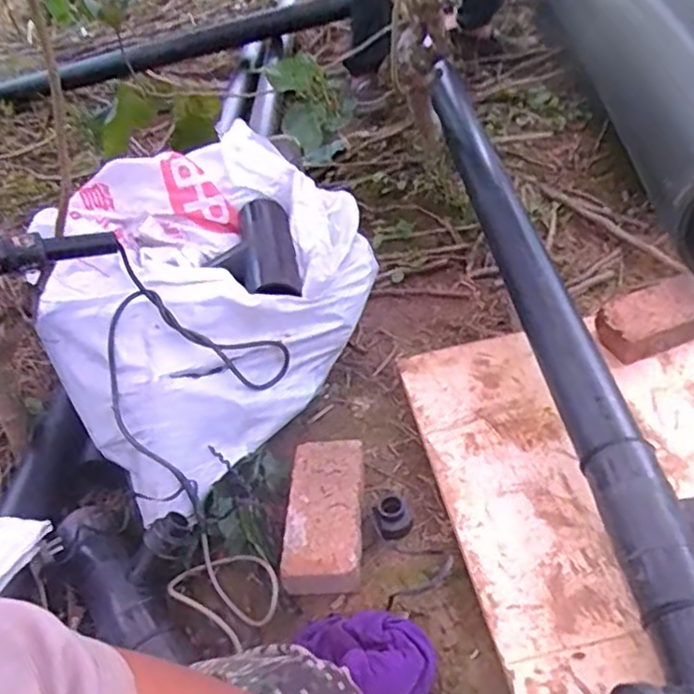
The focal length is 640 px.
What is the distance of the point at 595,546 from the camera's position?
85.8cm

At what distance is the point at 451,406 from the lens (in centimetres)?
108.3

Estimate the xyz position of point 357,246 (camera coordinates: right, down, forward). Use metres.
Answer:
(0.017, -0.173, 1.107)

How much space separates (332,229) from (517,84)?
122.1 cm

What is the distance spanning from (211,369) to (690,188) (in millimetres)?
701

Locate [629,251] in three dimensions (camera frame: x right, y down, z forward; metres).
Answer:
(0.579, -0.195, 1.325)

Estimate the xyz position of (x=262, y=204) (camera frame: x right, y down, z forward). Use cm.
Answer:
(-15.2, -25.7, 115.5)

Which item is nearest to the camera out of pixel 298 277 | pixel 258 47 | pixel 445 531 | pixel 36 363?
pixel 445 531

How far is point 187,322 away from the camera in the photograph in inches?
38.66

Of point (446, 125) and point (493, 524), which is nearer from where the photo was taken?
point (493, 524)

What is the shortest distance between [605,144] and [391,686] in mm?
1433

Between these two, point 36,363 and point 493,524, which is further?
point 36,363

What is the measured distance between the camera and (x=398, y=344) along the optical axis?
125.9cm

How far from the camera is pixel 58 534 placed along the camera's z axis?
926mm

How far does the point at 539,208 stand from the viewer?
1.50 metres

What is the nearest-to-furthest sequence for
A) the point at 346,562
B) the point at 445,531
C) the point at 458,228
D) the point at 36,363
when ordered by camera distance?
the point at 346,562 < the point at 445,531 < the point at 36,363 < the point at 458,228

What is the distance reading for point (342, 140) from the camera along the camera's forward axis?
1890 mm

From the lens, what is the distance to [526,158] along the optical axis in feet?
5.56

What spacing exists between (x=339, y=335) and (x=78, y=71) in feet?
6.13

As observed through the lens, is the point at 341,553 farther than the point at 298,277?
No

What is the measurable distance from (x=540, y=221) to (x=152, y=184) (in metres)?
0.84

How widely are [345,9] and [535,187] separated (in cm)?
139.4

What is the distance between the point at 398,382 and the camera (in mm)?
1172
